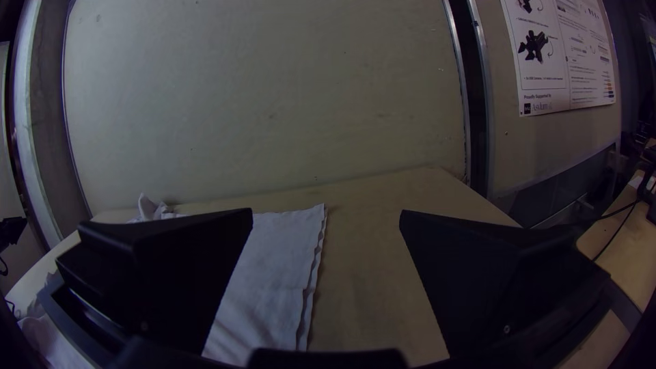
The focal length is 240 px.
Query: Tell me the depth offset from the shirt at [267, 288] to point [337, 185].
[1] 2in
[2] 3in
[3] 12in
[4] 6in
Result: 3
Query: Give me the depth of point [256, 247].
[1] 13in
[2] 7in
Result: 1
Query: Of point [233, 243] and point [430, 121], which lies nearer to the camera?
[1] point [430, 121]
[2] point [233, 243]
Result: 2
